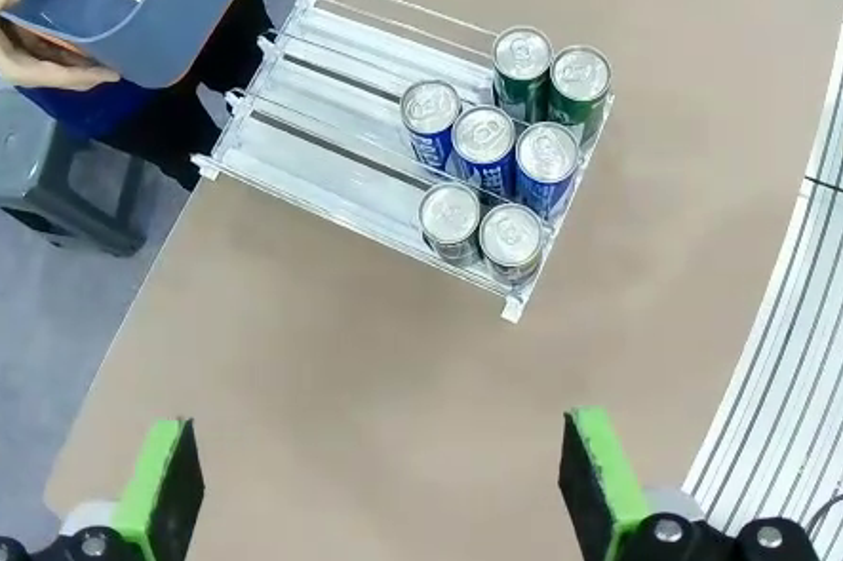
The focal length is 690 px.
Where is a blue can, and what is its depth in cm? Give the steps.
Position in the image: (482, 139)
Opposite edges: (455, 153), (512, 153)
Span in pixels = 512 - 455 = 57 px
Actual span ≈ 4.6 cm
Distance = focal length × actual span / span in pixels = 690 × 4.6 / 57 = 55.7 cm
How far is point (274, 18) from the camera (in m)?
1.870
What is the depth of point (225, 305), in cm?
70.6
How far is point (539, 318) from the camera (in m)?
0.643
